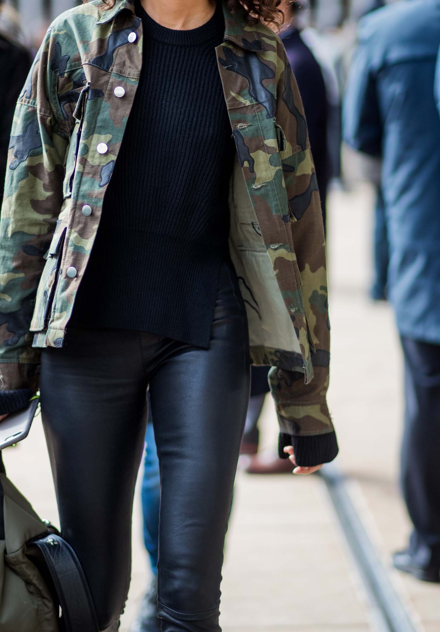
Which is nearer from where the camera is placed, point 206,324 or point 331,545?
point 206,324

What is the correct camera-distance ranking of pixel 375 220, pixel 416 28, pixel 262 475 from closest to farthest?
pixel 416 28 < pixel 262 475 < pixel 375 220

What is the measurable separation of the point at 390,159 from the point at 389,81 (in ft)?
0.94

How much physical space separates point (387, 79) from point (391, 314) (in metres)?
10.5

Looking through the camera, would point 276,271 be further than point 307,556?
No

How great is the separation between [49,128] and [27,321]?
0.44 metres

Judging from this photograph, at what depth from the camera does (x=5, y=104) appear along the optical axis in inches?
280

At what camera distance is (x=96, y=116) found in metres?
4.93

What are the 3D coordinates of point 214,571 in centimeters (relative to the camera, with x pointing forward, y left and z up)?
(490, 1, -55)

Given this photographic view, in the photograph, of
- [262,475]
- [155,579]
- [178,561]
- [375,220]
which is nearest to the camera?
[178,561]

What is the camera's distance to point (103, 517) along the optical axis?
5086mm

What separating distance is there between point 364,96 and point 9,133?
1754 millimetres

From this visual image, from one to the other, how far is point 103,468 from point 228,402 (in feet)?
1.05

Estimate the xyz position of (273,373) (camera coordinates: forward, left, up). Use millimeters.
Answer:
(5441, -129, -138)

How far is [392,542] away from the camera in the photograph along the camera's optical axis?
881 centimetres

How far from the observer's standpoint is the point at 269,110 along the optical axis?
503 cm

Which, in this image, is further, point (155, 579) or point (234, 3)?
point (155, 579)

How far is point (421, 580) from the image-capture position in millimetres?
8083

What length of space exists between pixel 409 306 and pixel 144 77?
319cm

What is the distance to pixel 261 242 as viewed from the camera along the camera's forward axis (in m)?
5.17

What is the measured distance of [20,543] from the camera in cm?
490

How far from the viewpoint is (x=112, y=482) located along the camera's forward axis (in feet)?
16.7

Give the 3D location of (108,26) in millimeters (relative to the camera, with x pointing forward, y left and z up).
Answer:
(5056, 249, 647)
